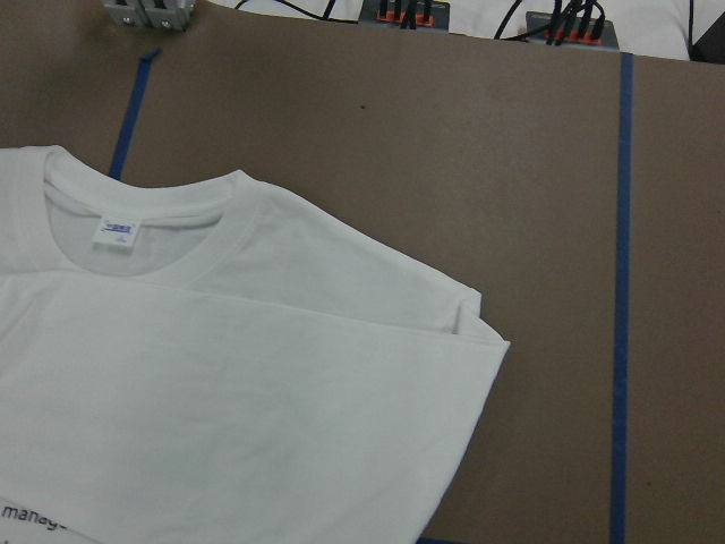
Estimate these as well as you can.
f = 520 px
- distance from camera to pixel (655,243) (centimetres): 40.1
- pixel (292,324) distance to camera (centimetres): 38.1
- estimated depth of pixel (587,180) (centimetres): 41.5
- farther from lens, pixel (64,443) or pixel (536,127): pixel (536,127)
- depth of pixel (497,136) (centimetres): 42.4
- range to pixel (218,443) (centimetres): 35.8
